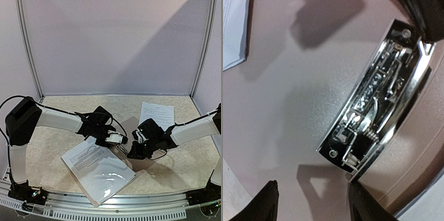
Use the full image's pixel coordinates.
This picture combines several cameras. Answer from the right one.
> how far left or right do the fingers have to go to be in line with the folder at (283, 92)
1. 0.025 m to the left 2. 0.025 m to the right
1. 0.025 m to the left
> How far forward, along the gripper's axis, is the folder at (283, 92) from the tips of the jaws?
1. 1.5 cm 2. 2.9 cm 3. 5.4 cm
3. 5.4 cm
